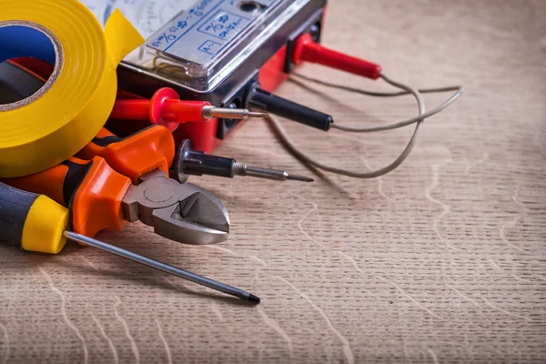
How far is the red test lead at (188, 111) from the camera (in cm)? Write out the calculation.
Edges: (110, 117), (267, 114)
Physical size parallel to the image plane ≈ 7.2 cm
Size in the image = √((267 - 110)² + (117 - 114)²) = 157 px
Focal length ≈ 1580 px
Distance from the camera = focal length · physical size / size in the image = 1580 · 7.2 / 157 = 72.5 cm
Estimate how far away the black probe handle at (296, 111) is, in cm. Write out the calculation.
Edges: (251, 95), (330, 125)
Physical size parallel to the image plane ≈ 4.0 cm
Size in the image = √((330 - 251)² + (125 - 95)²) = 85 px
Distance from the camera = focal length · physical size / size in the image = 1580 · 4.0 / 85 = 74.4 cm
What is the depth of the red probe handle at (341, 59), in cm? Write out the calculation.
Edges: (293, 50), (381, 68)
Physical size parallel to the image plane ≈ 4.5 cm
Size in the image = √((381 - 293)² + (68 - 50)²) = 90 px
Distance from the camera = focal length · physical size / size in the image = 1580 · 4.5 / 90 = 79.0 cm
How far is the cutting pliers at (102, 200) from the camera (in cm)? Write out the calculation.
Edges: (5, 183), (218, 199)
Physical size parallel to the image plane ≈ 9.4 cm
Size in the image = √((218 - 5)² + (199 - 183)²) = 214 px
Distance from the camera = focal length · physical size / size in the image = 1580 · 9.4 / 214 = 69.4 cm
